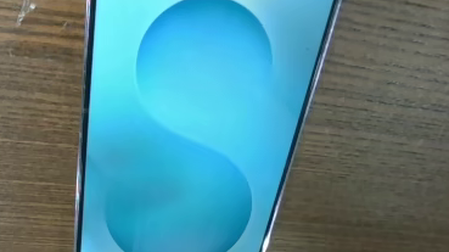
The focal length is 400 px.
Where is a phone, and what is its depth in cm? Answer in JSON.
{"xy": [211, 22], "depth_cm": 11.2}
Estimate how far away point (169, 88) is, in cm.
11.9
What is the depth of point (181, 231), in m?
0.14
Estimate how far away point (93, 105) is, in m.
0.12
